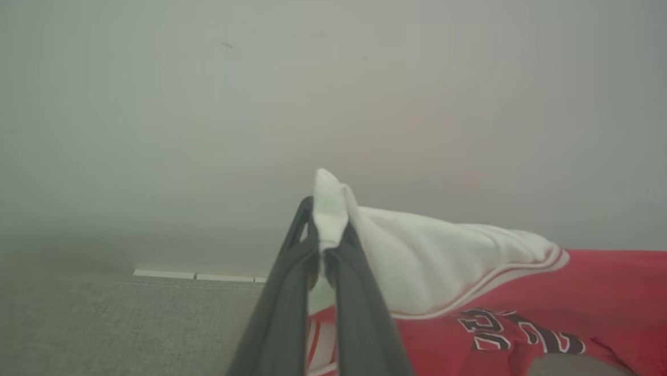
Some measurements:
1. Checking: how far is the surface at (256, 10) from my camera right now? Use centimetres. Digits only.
22.3
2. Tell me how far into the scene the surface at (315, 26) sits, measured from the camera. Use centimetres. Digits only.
23.2
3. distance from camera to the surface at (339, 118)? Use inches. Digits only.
11.1
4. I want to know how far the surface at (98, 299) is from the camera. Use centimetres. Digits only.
21.9
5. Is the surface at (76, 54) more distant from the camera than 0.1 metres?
yes
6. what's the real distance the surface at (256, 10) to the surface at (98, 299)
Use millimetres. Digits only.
266
